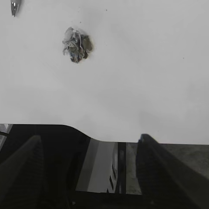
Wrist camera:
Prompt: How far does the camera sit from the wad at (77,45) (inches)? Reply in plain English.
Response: Looking through the camera, the wad at (77,45) is about 9.7 in away.

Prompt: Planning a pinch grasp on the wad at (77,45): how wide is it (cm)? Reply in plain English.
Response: To grasp the wad at (77,45), the gripper must open about 3.7 cm.

